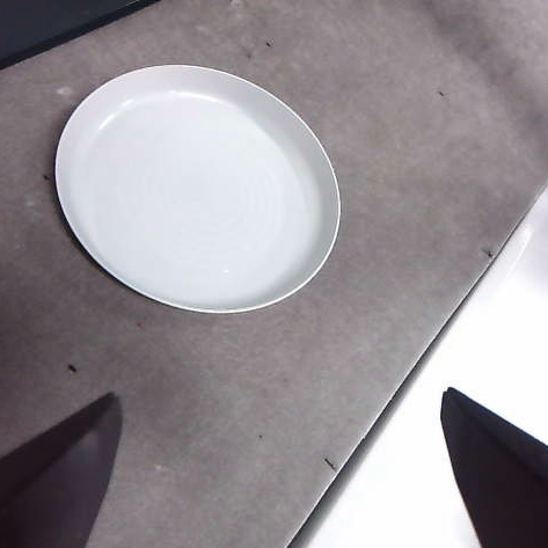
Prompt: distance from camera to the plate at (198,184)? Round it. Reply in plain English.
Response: Along the camera's viewing axis, the plate at (198,184) is 36 centimetres out.

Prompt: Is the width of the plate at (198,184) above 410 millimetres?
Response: No

